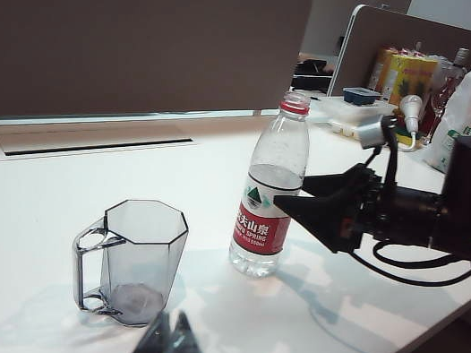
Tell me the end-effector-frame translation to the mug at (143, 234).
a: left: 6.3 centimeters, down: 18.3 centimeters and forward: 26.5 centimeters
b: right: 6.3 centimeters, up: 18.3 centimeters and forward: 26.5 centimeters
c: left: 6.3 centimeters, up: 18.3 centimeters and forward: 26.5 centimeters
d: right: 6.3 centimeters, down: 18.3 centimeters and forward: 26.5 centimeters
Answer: a
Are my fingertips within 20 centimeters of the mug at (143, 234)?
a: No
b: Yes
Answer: a
